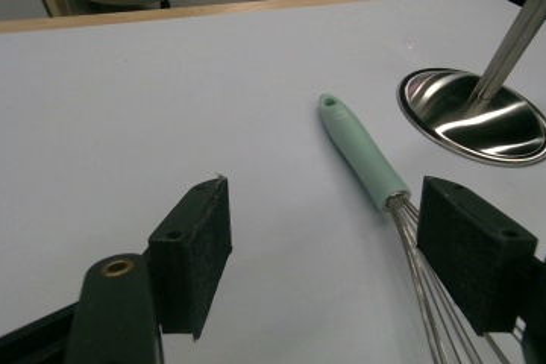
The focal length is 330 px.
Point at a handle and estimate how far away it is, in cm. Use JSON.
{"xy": [384, 184], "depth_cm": 20.5}
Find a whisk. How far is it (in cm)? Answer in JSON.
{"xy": [451, 342], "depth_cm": 16.9}
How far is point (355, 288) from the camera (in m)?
0.184
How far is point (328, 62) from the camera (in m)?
0.346
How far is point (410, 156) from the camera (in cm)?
26.3
